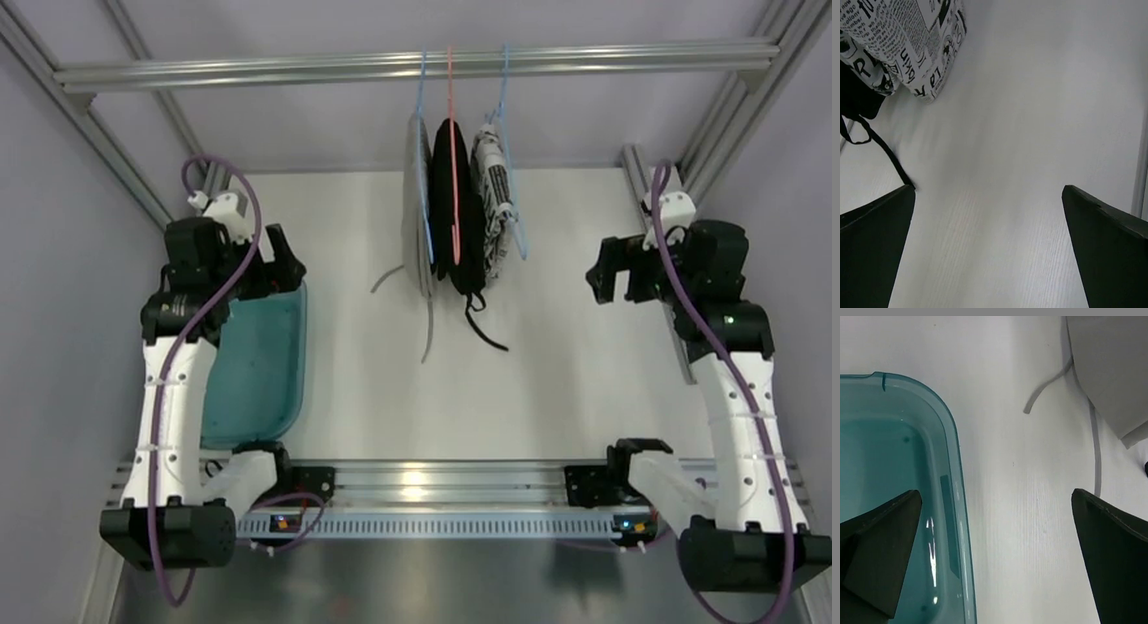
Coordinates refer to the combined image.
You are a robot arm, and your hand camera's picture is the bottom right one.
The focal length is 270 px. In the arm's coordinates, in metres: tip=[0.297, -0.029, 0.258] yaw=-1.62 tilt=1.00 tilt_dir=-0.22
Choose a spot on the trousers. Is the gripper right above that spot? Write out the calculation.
Trousers: at (1142, 359)
Spot straight below the gripper: (961, 493)
Gap right in the image: about 0.209 m
Gap up in the image: about 0.159 m
Image right, in the arm's axes = (cos(yaw), sin(yaw)) = (cos(-1.62), sin(-1.62)) = (-0.049, -0.999)
Image up, in the arm's axes = (-sin(yaw), cos(yaw)) = (0.999, -0.049)
Move = gap right * image right + gap up * image up = 0.209 * (-0.049, -0.999) + 0.159 * (0.999, -0.049) = (0.149, -0.217) m
Goal = tip + move = (0.297, -0.029) + (0.149, -0.217) = (0.446, -0.246) m
Distance to move = sqrt(0.149^2 + (-0.217)^2) = 0.263 m
Lined up (within 0.02 m)? 0.263 >= 0.02, so no
